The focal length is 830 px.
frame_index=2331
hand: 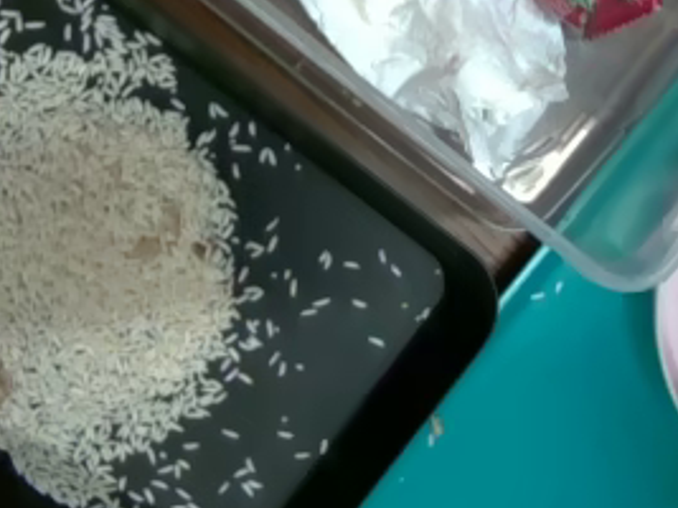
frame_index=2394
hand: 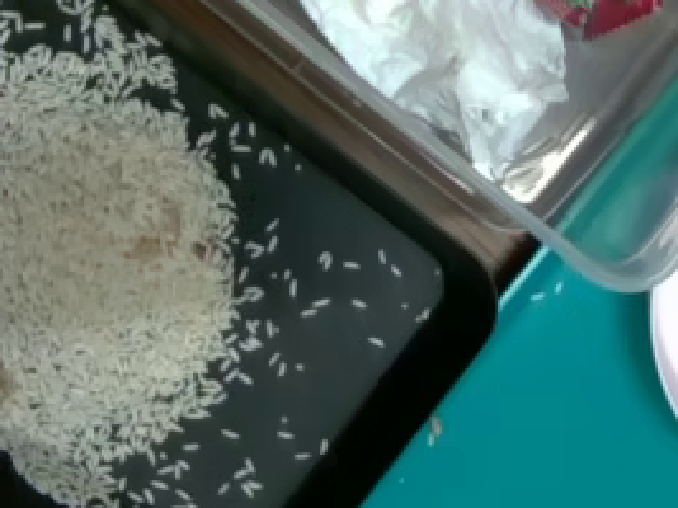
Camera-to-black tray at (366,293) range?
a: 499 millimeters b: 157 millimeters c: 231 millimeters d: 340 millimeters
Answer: d: 340 millimeters
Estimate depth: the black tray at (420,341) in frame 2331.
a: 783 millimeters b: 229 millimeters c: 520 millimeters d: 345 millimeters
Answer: d: 345 millimeters
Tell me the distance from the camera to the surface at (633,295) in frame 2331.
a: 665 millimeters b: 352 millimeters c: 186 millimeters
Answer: b: 352 millimeters
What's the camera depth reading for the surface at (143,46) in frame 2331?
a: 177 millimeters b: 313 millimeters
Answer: b: 313 millimeters
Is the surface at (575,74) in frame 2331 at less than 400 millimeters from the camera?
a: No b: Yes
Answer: b: Yes
